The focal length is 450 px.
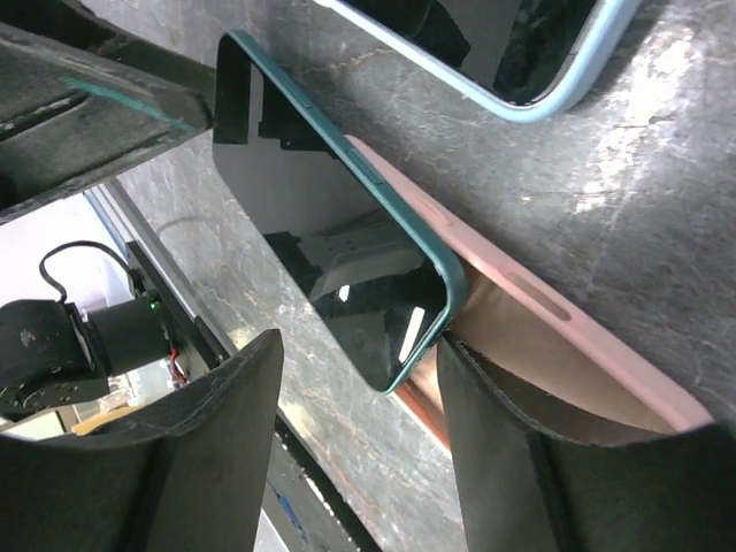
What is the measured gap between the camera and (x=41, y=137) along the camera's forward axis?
14.2 centimetres

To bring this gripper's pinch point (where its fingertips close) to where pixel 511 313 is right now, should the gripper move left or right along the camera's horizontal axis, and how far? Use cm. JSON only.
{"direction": "right", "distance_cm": 4.6}

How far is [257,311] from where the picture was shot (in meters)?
0.283

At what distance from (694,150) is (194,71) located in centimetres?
19.5

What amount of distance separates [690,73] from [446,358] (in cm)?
8.7

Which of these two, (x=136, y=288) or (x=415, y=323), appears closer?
(x=415, y=323)

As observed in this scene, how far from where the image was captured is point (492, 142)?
0.124m

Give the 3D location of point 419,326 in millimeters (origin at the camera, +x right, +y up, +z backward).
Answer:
(16, -15, -137)

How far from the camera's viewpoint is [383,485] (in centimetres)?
22.8

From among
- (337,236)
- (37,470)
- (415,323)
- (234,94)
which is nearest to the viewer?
(37,470)

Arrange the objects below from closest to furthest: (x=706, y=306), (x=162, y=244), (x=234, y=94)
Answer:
(x=706, y=306), (x=234, y=94), (x=162, y=244)

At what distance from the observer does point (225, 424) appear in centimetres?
8.7

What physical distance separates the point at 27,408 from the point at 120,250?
0.233 m

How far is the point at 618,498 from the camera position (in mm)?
50

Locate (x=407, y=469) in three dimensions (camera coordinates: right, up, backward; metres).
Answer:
(0.019, -0.089, -0.206)

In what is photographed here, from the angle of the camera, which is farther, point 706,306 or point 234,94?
point 234,94

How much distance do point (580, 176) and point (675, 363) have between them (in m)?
0.050

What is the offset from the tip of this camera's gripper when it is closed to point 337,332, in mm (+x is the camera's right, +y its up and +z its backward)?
(-9, -2, -31)

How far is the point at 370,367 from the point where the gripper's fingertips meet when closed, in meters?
0.023

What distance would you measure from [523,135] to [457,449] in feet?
0.276

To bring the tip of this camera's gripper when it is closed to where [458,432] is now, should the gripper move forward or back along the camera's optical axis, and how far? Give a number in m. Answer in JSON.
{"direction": "back", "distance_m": 0.033}

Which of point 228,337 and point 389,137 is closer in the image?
point 389,137

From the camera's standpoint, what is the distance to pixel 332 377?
0.768 ft

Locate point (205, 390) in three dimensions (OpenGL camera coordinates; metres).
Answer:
(-0.033, -0.024, -0.093)

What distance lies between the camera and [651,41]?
3.55 inches

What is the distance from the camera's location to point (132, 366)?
0.400m

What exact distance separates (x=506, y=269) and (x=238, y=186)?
0.144 m
